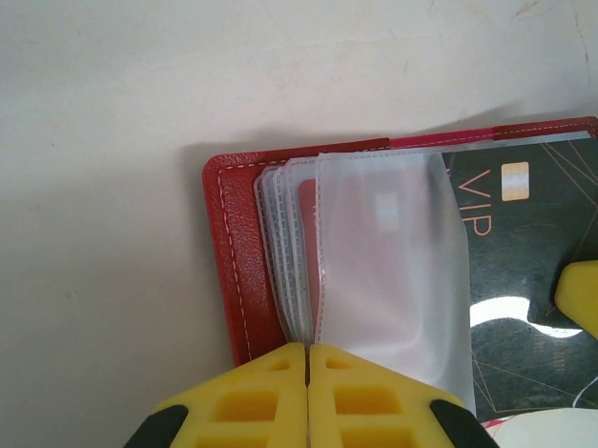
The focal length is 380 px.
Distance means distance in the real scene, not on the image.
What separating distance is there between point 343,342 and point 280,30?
85 millimetres

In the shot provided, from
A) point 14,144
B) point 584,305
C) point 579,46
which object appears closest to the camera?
point 14,144

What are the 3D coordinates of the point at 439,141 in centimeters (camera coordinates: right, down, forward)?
(4.4, -2.6, 11.8)

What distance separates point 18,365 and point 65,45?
0.069 m

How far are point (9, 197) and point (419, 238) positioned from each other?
0.326ft

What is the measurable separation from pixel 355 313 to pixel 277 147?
1.92 inches

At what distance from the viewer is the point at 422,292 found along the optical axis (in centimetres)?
10.8

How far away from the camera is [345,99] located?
10.9 centimetres

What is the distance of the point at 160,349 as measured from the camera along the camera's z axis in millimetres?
91

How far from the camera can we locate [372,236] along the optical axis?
99 millimetres

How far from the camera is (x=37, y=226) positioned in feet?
0.262

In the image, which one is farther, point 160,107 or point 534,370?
point 534,370

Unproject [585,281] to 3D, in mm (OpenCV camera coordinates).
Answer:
(84, 17, 108)

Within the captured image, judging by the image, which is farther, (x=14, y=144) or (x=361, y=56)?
(x=361, y=56)

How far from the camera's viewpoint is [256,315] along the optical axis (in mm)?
93

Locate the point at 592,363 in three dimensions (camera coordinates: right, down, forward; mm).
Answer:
(98, 46, 123)

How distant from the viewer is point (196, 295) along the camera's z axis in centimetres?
9.4

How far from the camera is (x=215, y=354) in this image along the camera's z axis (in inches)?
3.78

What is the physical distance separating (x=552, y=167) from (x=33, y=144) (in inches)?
5.34

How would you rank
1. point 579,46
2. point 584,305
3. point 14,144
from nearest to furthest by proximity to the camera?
point 14,144 → point 584,305 → point 579,46

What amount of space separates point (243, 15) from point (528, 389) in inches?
5.63

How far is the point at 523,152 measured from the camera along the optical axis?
109mm

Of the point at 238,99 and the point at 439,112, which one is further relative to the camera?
the point at 439,112
